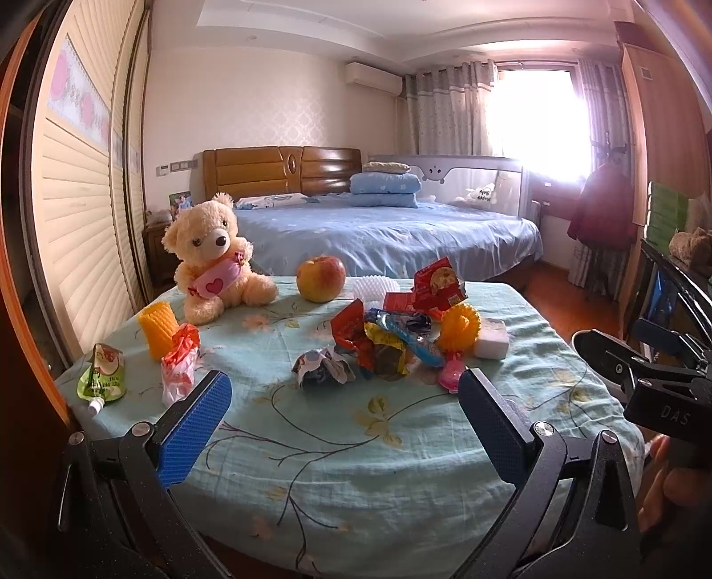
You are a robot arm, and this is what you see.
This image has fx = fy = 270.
Tell me the distance from the viewpoint to the flowered cloth at 356,446.
[A] 439 millimetres
[B] 229 millimetres
=> B
Need the farther of pixel 167,108 and the apple at 321,279 from the camera.
[A] pixel 167,108
[B] the apple at 321,279
=> A
how far away is the apple at 321,279 from the white foam block at 492,339
[A] 127 millimetres
[B] 463 millimetres
[C] 301 millimetres
[D] 196 millimetres
=> C
camera to the crumpled grey wrapper at 323,368 distance pls
[A] 147 millimetres
[B] 589 millimetres
[C] 294 millimetres
[D] 73 millimetres
=> C
Which sits further from the lens, the red-white wrapper at 180,363 or the teddy bear at 214,258?
[A] the teddy bear
[B] the red-white wrapper
=> A
Which sits further from the lens, the white foam block at 492,339 or pixel 309,215?
[A] the white foam block at 492,339
[B] pixel 309,215
=> B
how far is the teddy bear at 214,258 from the orange spiky ball at 461,325 in real life
[A] 181 millimetres
[B] 851 millimetres
[C] 392 millimetres
=> C
